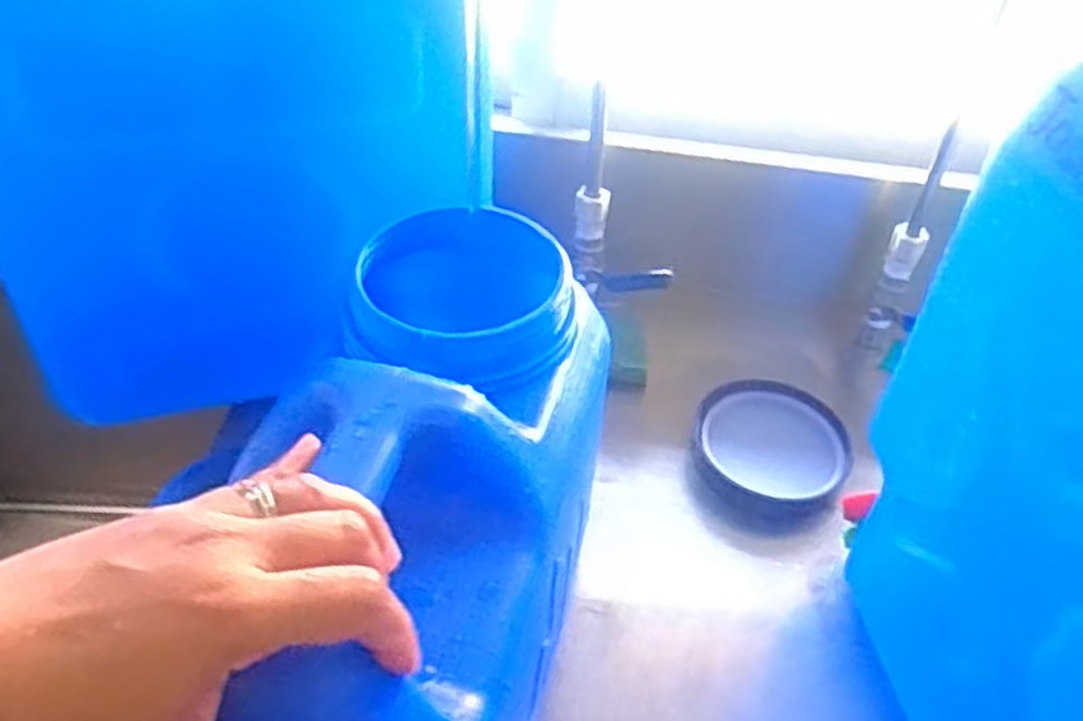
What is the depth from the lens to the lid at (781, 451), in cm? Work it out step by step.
Edge pixels: (691, 453), (852, 453)
True size across the view: about 13.0 cm
Size in the image = 852 - 691 = 161 px
Focal length: about 900 px
Depth = focal length * true size / size in the image = 900 * 13.0 / 161 = 72.7 cm
